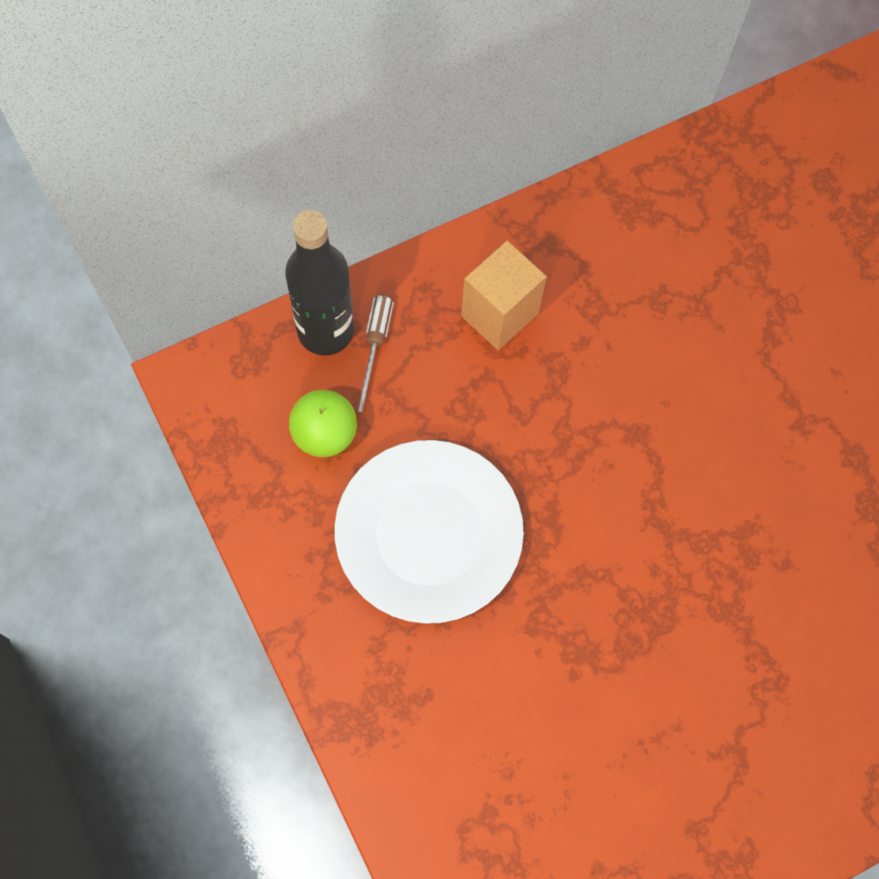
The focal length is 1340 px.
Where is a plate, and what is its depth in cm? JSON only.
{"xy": [429, 531], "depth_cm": 132.6}
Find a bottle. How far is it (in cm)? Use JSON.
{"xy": [319, 287], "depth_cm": 124.5}
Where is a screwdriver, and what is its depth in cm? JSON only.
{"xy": [376, 335], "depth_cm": 137.5}
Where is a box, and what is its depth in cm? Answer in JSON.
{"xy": [503, 294], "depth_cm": 131.3}
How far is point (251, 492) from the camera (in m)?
1.339
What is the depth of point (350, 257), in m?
2.225
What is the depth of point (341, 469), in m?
1.349
